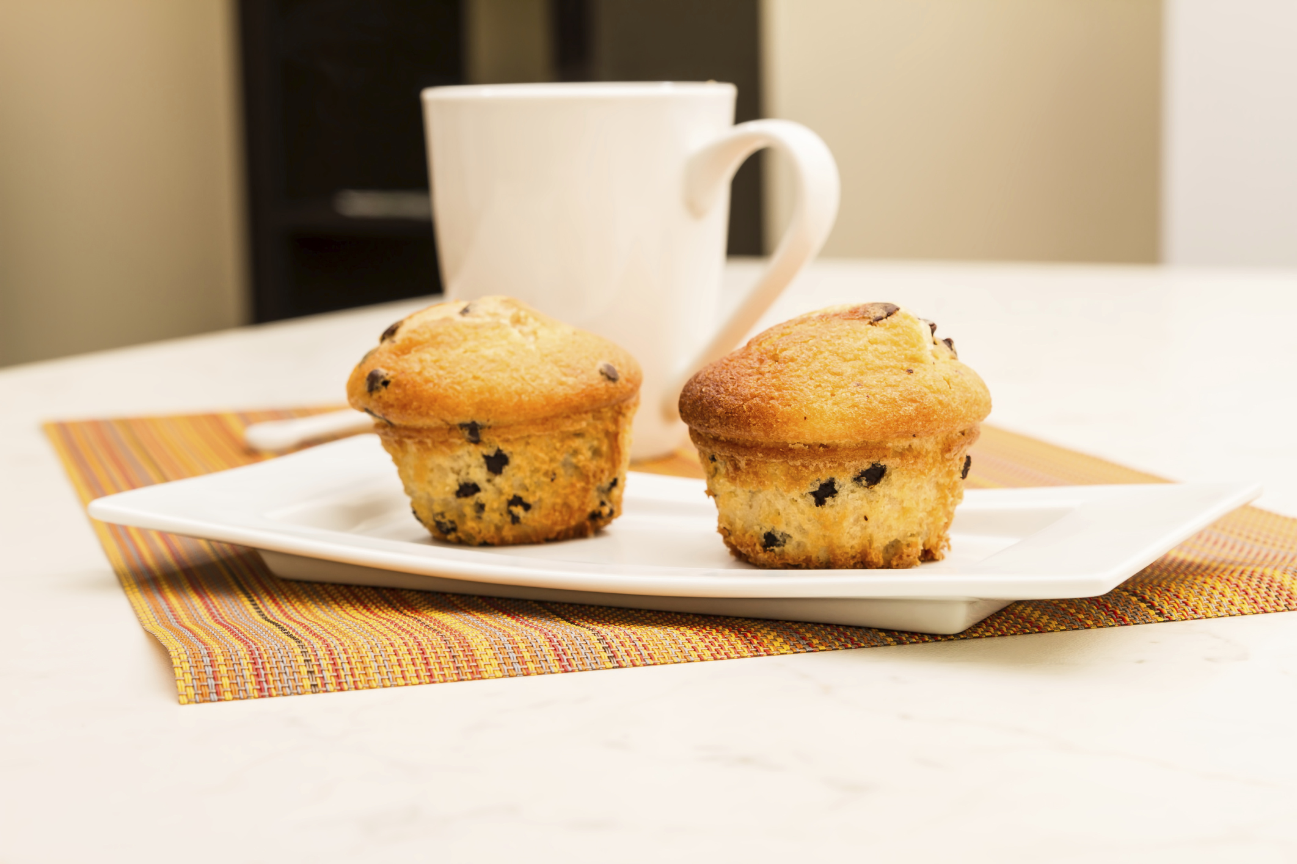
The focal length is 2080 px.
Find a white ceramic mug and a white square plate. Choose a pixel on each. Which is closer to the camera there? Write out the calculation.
White ceramic mug: pixel (614, 214), depth ≈ 60.0 cm
White square plate: pixel (671, 544), depth ≈ 49.2 cm
Comparison: 49.2 < 60.0
Closer: white square plate
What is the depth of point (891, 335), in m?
0.46
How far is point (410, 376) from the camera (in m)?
0.49
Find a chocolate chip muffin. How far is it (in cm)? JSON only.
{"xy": [838, 439], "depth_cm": 44.4}
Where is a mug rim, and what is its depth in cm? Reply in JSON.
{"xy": [578, 91], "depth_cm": 59.1}
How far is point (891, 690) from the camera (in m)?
0.40
